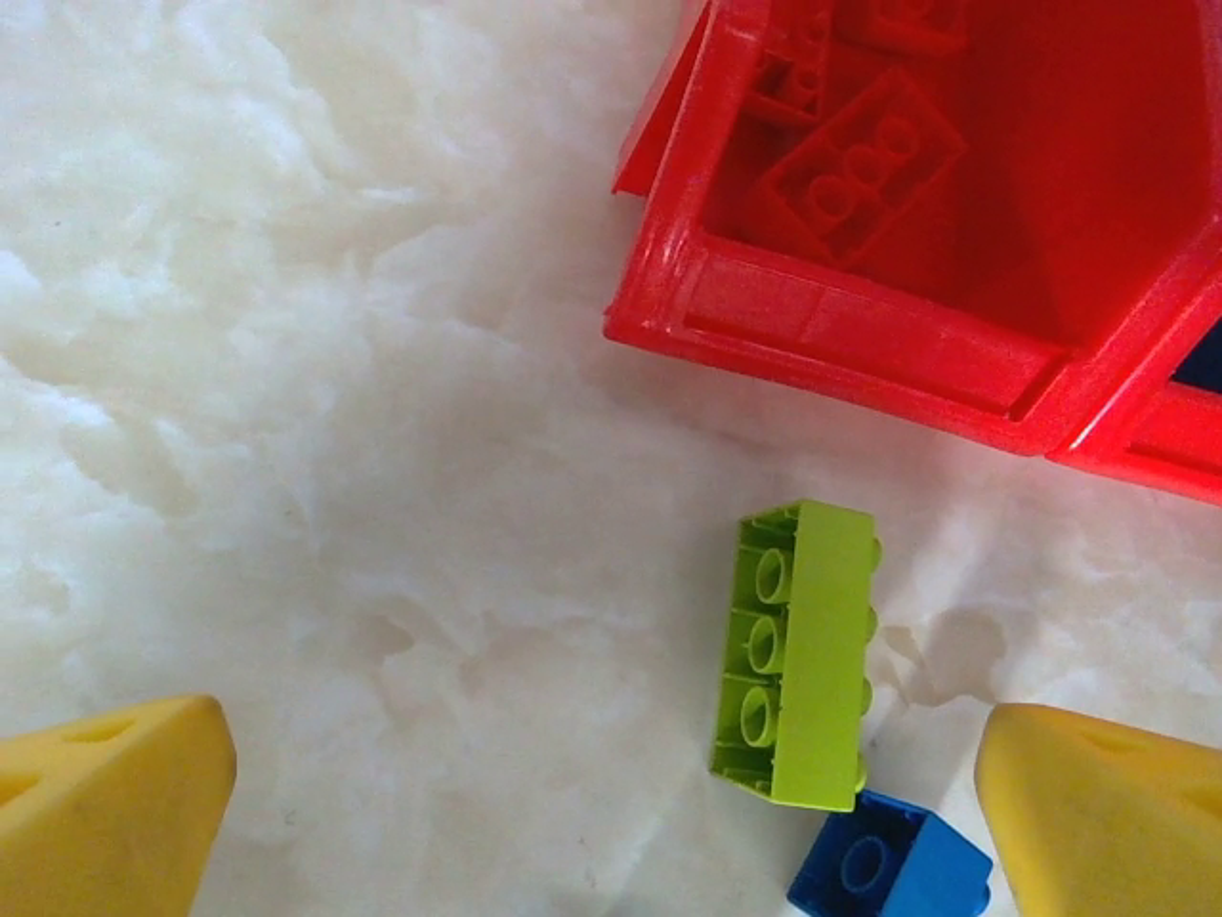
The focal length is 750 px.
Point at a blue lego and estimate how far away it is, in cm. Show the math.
Location: (884, 858)
Endpoints: (810, 853), (982, 853)
Size in the image = 982 - 810 = 172 px
Physical size: about 3.9 cm
Distance = focal length * physical size / size in the image = 750 * 3.9 / 172 = 17.0 cm
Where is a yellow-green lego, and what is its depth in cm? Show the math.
Location: (795, 688)
Endpoints: (784, 803), (820, 503)
Size in the image = sqrt((820 - 784)^2 + (803 - 503)^2) = 302 px
Physical size: about 6.3 cm
Distance = focal length * physical size / size in the image = 750 * 6.3 / 302 = 15.6 cm
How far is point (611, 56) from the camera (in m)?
0.215
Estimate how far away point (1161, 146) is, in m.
0.168
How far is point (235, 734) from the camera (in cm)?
15.4
